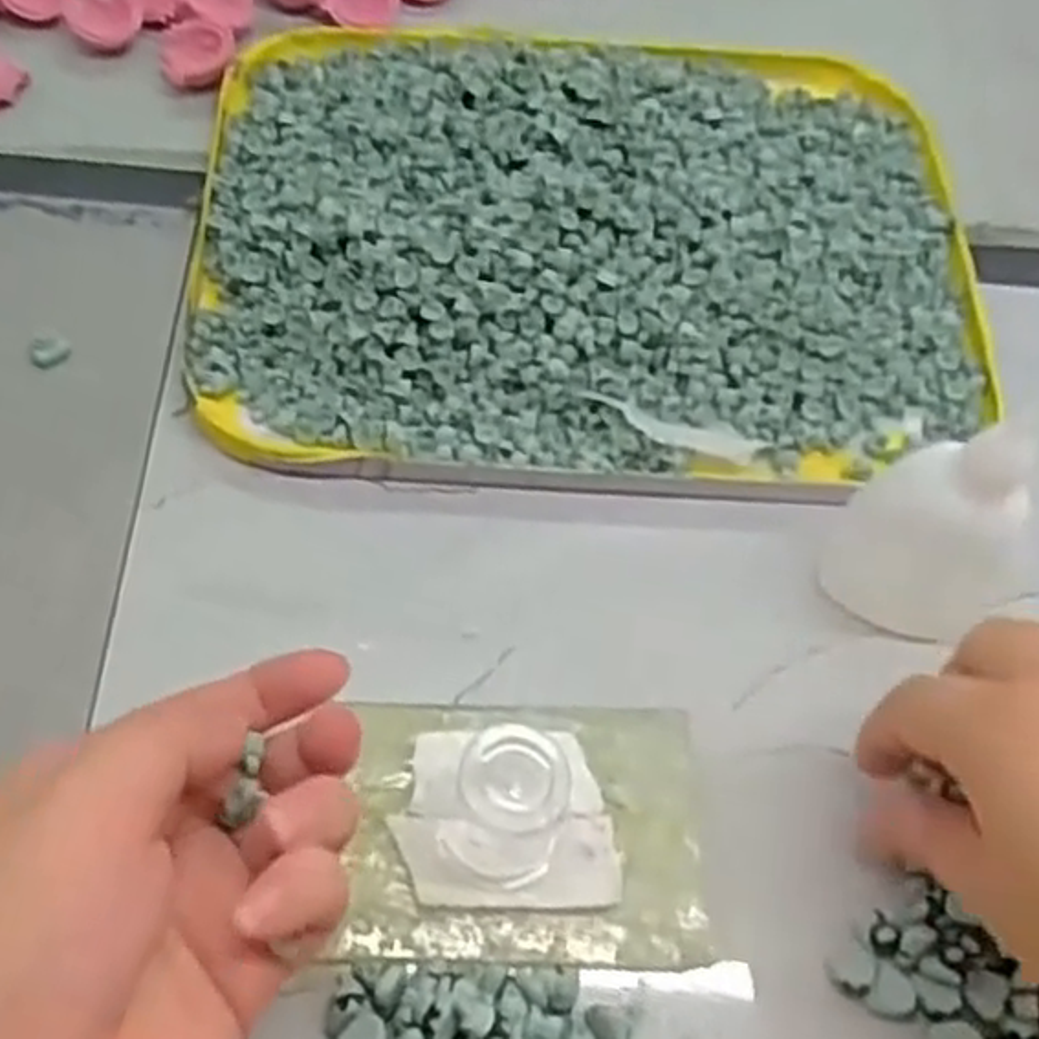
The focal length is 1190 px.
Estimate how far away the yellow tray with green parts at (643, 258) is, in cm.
41.7
